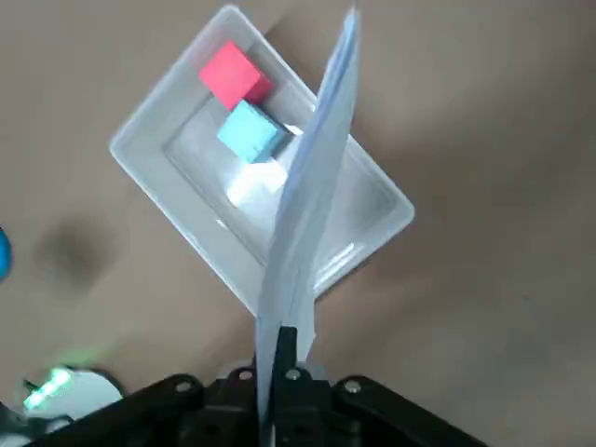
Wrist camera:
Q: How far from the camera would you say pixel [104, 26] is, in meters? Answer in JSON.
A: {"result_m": 0.537}
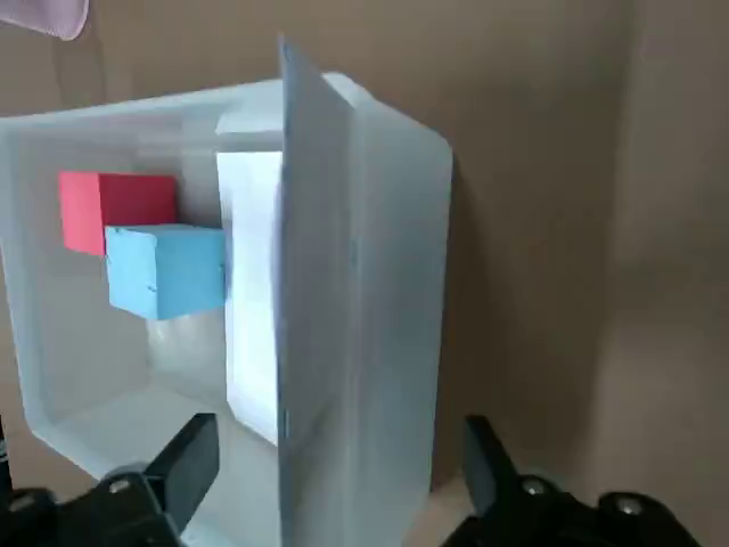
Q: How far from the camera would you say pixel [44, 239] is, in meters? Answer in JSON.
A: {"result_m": 0.343}
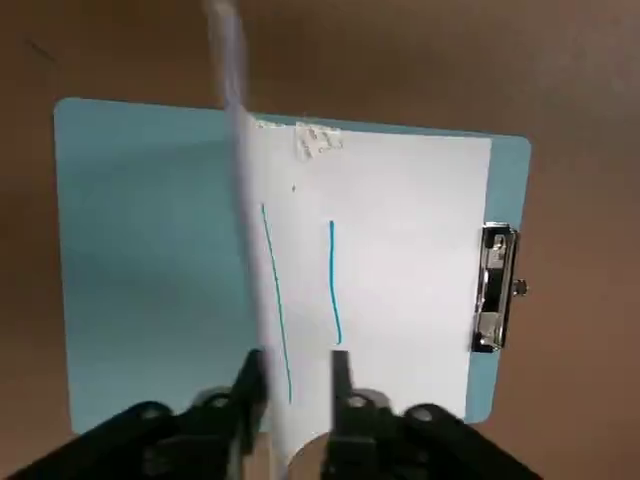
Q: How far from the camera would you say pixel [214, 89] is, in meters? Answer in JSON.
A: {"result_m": 0.235}
